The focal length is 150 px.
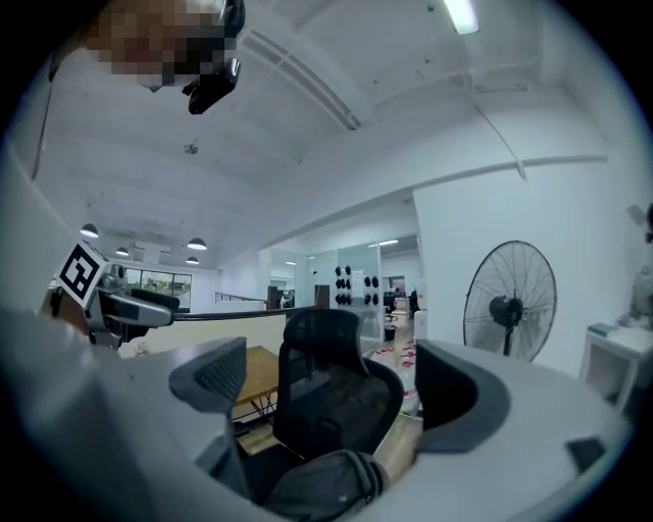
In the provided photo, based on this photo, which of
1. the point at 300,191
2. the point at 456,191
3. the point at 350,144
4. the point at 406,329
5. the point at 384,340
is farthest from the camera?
the point at 406,329

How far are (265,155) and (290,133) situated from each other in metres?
0.70

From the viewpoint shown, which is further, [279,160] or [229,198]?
[229,198]

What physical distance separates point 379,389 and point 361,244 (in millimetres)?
3680

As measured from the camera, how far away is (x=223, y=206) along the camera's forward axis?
379.7 centimetres

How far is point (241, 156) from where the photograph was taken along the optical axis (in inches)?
93.08

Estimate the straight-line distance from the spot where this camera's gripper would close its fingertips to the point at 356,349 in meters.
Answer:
0.32

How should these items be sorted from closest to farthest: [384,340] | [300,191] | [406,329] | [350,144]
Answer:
[350,144]
[300,191]
[384,340]
[406,329]

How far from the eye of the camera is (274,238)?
2.79 metres

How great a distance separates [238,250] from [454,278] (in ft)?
15.76

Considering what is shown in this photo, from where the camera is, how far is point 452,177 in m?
1.04

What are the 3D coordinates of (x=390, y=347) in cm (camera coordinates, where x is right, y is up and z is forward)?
(130.9, -173.7, 283.9)

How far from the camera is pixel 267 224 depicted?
303.5 centimetres

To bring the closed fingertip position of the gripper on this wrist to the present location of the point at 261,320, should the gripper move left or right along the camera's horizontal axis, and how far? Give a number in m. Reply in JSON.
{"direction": "left", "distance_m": 0.566}

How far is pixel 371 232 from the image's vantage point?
3.68 metres

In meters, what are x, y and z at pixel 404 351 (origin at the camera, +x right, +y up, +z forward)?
(0.894, -1.015, 1.532)

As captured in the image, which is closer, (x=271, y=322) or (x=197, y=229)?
(x=271, y=322)

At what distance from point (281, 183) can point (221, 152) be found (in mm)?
1311

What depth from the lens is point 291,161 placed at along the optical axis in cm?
248.1

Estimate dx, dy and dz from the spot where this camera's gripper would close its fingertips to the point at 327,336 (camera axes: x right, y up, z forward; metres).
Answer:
(0.006, -0.177, 0.350)

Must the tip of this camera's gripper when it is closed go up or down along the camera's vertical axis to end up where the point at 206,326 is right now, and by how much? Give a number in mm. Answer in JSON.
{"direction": "down", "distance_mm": 411}

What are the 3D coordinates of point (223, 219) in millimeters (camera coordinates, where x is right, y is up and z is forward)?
(-3396, 1450, 4411)

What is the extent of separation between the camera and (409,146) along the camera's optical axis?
1.28 meters

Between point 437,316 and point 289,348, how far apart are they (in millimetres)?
1160

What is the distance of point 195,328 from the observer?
0.85 m

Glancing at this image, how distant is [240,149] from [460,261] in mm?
3554

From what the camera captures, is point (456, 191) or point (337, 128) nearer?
point (456, 191)
